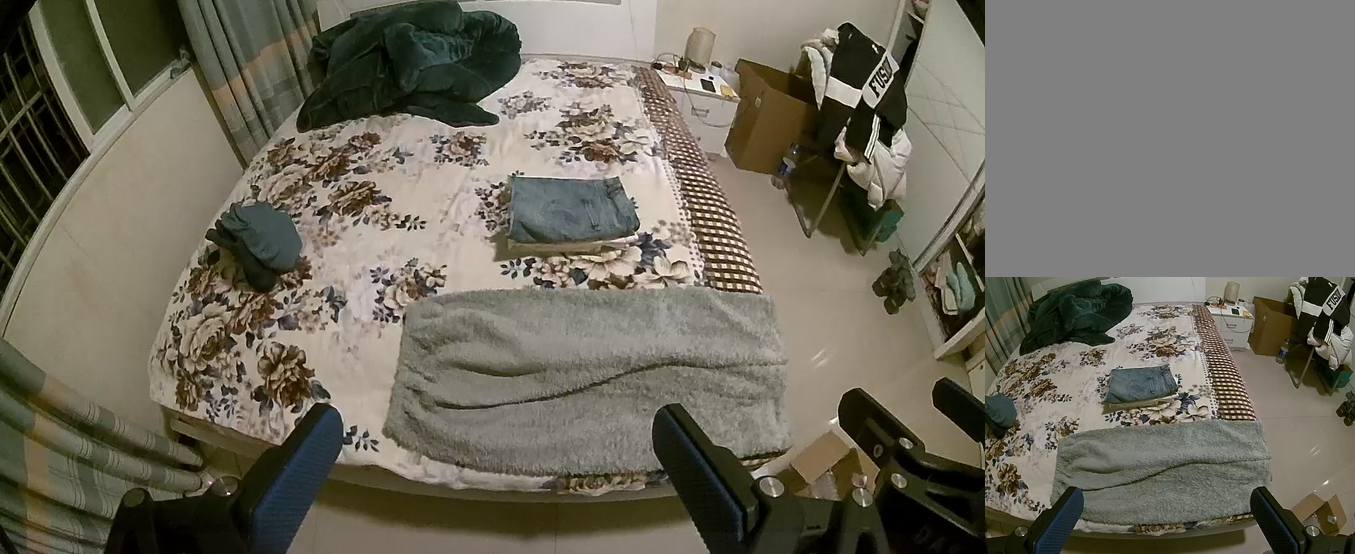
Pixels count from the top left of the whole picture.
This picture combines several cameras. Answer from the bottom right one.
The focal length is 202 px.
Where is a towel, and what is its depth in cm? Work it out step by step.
Pixel: (1164, 470)
Edge pixels: (1155, 425), (1164, 524)
Apparent span = √((1164 - 1155)² + (524 - 425)²) = 99 px
Real span ≈ 40.4 cm
Depth = focal length · real span / apparent span = 202 · 40.4 / 99 = 82.4 cm
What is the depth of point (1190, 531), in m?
0.78
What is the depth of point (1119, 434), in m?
0.82
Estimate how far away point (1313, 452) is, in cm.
130.9
